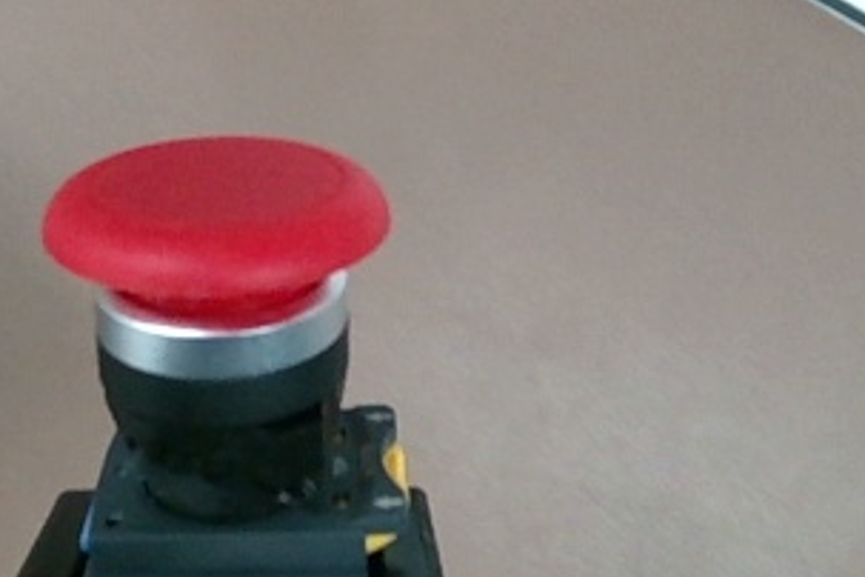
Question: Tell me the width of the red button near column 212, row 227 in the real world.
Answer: 4.0 centimeters

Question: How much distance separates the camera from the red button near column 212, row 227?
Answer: 12.4 centimeters

